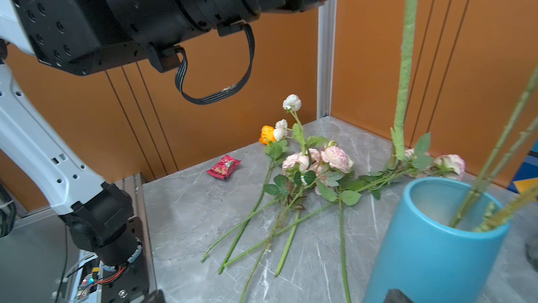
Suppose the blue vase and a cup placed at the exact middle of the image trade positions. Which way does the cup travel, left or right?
right

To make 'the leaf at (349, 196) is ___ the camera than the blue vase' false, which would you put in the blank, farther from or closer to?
closer to

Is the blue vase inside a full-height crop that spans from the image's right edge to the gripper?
yes

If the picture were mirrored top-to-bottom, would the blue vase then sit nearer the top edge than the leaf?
yes

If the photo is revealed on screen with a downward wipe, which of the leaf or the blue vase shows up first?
the leaf

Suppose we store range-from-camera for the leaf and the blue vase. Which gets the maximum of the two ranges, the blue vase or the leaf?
the leaf

